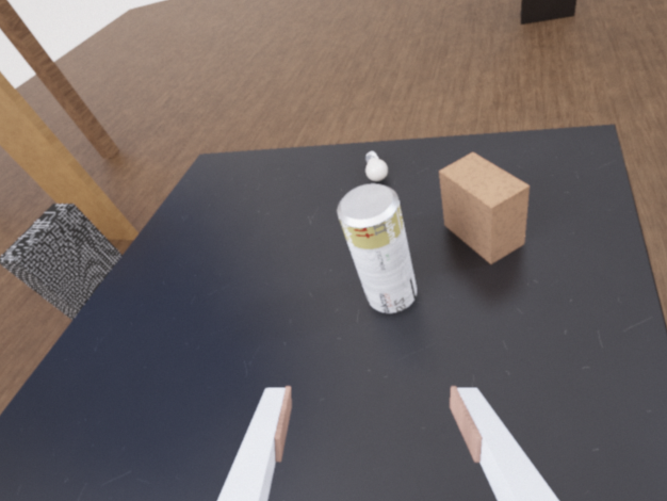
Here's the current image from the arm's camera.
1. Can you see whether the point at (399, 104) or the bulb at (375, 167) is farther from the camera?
the point at (399, 104)
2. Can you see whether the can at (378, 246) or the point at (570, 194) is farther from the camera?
the point at (570, 194)
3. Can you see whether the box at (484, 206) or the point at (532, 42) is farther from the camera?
the point at (532, 42)
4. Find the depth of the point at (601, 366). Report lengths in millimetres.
approximately 341 mm
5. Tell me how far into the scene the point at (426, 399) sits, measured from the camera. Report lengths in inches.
approximately 14.2 in
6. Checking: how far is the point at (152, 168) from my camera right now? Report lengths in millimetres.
approximately 2145 mm
